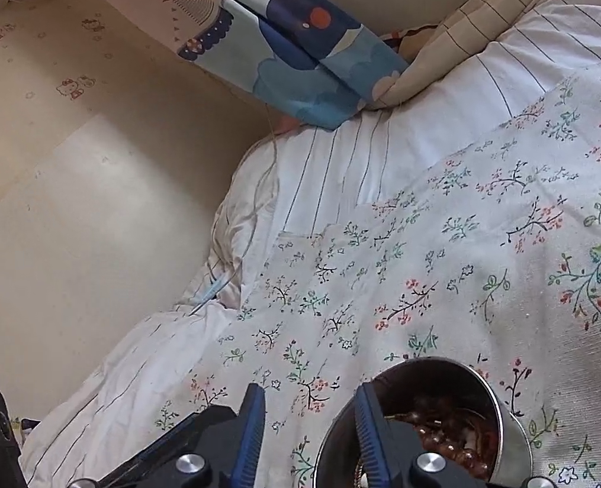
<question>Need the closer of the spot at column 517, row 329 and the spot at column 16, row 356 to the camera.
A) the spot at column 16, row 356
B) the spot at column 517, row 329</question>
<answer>B) the spot at column 517, row 329</answer>
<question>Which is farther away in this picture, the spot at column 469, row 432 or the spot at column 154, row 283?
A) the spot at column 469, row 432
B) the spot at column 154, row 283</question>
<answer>B) the spot at column 154, row 283</answer>
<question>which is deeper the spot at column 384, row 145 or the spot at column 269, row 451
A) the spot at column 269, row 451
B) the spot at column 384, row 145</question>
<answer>B) the spot at column 384, row 145</answer>
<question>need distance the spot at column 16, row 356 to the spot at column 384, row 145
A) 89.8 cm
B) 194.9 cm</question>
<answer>A) 89.8 cm</answer>
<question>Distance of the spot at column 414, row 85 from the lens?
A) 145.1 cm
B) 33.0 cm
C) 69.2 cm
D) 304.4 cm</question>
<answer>C) 69.2 cm</answer>
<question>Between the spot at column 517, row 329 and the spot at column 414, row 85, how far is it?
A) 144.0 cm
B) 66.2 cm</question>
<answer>B) 66.2 cm</answer>
